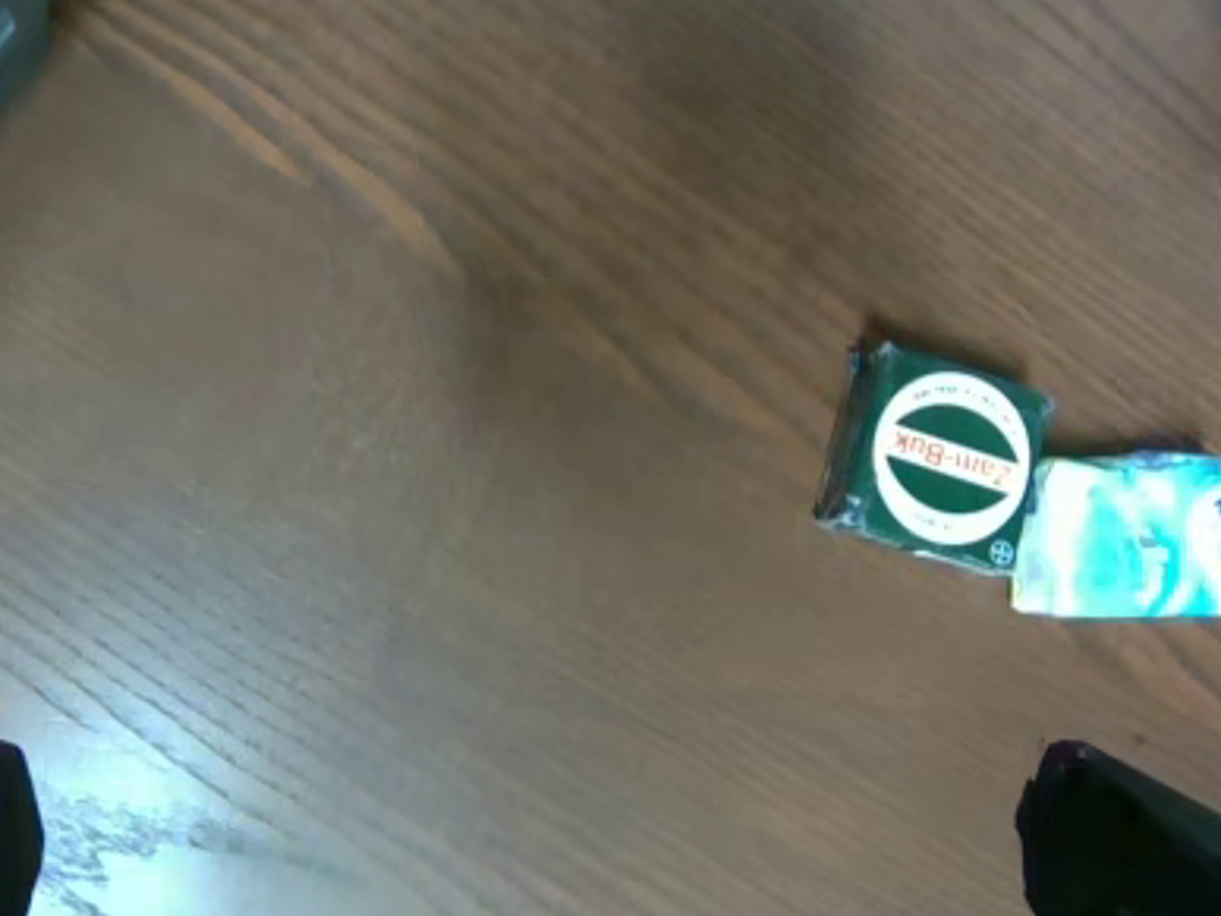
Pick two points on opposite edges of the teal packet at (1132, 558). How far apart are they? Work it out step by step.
Actual size ≈ 5.3 cm
Edge pixels: (1132, 458), (1132, 618)
Size in pixels = 618 - 458 = 160 px
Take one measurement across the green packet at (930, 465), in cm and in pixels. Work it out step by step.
Actual size ≈ 6.1 cm
Edge pixels: (910, 548), (955, 368)
Size in pixels = sqrt((955 - 910)^2 + (548 - 368)^2) = 186 px
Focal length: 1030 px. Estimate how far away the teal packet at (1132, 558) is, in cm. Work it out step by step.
Depth = focal length * actual size / size in pixels = 1030 * 5.3 / 160 = 34.1 cm
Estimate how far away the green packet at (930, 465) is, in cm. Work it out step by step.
Depth = focal length * actual size / size in pixels = 1030 * 6.1 / 186 = 33.8 cm
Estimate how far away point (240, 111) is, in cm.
33.5
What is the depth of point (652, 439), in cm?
34.6
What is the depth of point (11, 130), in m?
0.324
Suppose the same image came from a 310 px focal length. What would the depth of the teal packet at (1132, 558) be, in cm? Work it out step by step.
Depth = focal length * actual size / size in pixels = 310 * 5.3 / 160 = 10.3 cm
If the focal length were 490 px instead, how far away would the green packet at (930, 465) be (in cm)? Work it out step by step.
Depth = focal length * actual size / size in pixels = 490 * 6.1 / 186 = 16.1 cm
